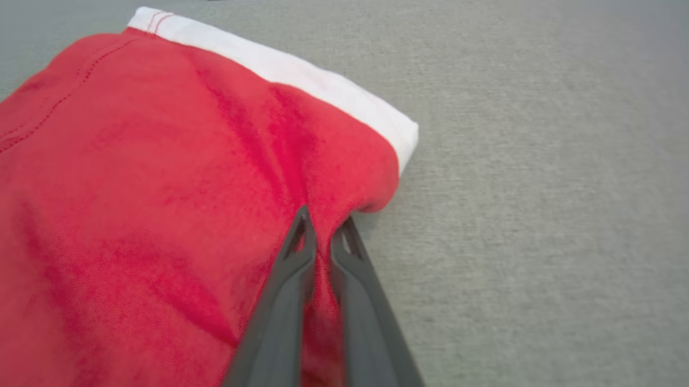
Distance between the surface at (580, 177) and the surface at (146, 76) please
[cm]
The distance is about 23.1 centimetres.
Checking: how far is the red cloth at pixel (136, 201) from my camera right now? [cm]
About 12.1 centimetres from the camera.
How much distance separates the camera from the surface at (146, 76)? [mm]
156 millimetres or so.
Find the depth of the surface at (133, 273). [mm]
Roughly 111 millimetres.
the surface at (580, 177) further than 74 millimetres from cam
yes
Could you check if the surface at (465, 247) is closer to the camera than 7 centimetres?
no
